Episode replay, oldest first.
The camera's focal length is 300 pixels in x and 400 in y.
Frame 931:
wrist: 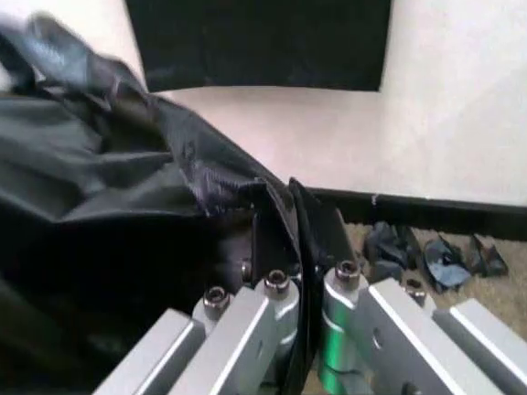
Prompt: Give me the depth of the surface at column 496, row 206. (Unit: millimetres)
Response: That's 418 millimetres.

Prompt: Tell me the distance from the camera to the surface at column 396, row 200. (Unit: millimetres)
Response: It's 449 millimetres away.

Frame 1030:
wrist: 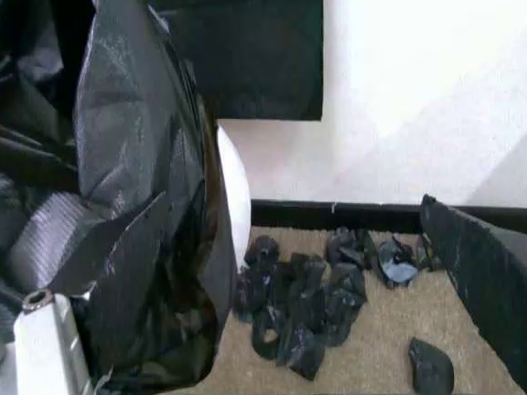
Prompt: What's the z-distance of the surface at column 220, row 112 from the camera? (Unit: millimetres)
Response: Somewhere near 406 millimetres.

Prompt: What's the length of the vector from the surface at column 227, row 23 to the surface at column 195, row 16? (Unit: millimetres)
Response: I get 39 millimetres.

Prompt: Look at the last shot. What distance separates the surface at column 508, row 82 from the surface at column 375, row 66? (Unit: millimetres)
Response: Just about 150 millimetres.

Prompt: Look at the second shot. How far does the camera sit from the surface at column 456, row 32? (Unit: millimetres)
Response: Its depth is about 328 millimetres.

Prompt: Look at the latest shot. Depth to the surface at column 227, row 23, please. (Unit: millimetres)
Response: 343 millimetres or so.

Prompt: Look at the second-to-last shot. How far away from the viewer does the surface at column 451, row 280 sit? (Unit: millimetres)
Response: Maybe 400 millimetres.

